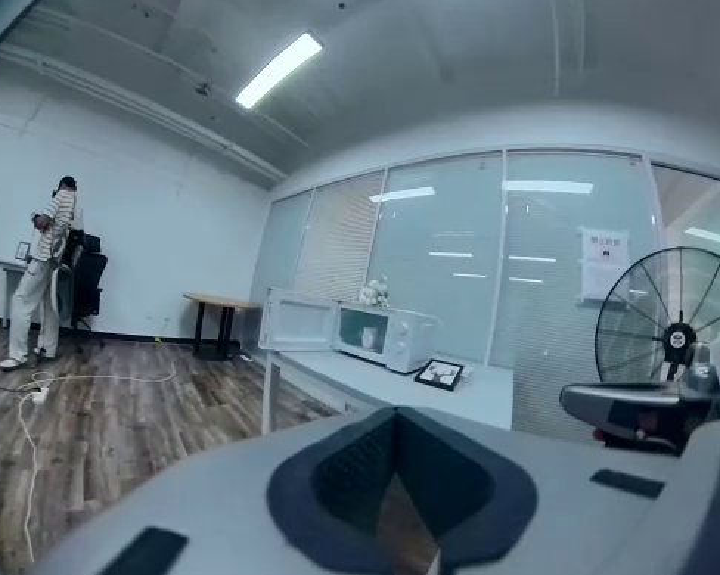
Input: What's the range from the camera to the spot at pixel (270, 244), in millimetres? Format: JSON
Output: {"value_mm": 3158}
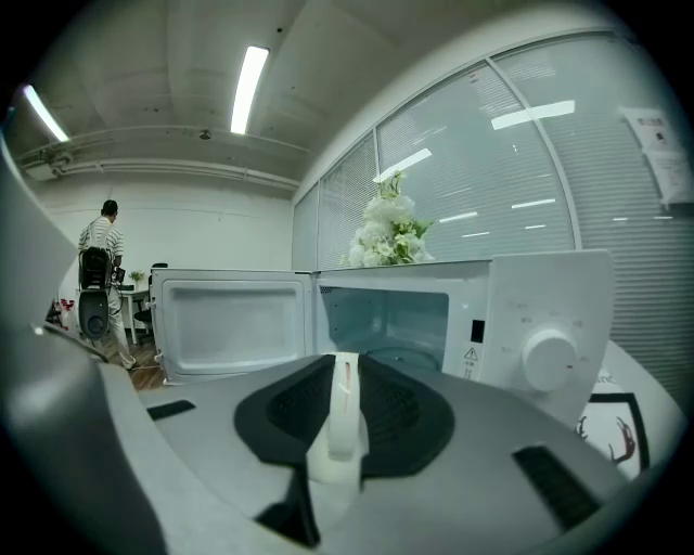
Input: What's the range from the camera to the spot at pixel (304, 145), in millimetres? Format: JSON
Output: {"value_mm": 2589}
